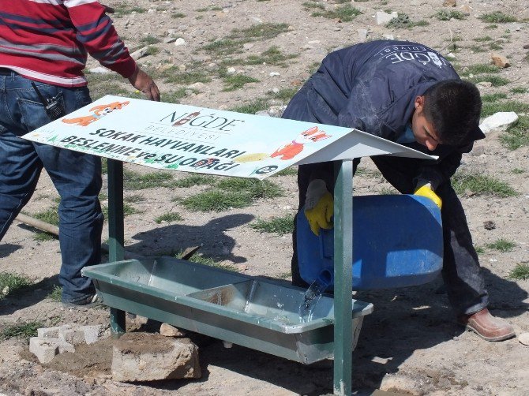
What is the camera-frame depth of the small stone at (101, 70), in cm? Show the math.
Opposite edges: (88, 70), (111, 71)
Real size parallel to the image plane ≈ 27.4 cm
Apparent size = √((111 - 88)² + (71 - 70)²) = 23 px
Focal length ≈ 880 px
Depth = focal length · real size / apparent size = 880 · 27.4 / 23 = 1048.3 cm
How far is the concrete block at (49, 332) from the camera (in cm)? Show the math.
Opposite edges: (37, 332), (58, 332)
Real size parallel to the image plane ≈ 9.5 cm
Apparent size = 58 - 37 = 21 px
Depth = focal length · real size / apparent size = 880 · 9.5 / 21 = 398.1 cm
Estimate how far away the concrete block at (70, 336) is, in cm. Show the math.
Opposite edges: (58, 335), (84, 335)
Real size parallel to the image plane ≈ 12.0 cm
Apparent size = 84 - 58 = 26 px
Depth = focal length · real size / apparent size = 880 · 12.0 / 26 = 406.2 cm
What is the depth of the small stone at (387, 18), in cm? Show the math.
Opposite edges: (374, 15), (397, 16)
Real size parallel to the image plane ≈ 29.7 cm
Apparent size = √((397 - 374)² + (16 - 15)²) = 23 px
Depth = focal length · real size / apparent size = 880 · 29.7 / 23 = 1136.3 cm
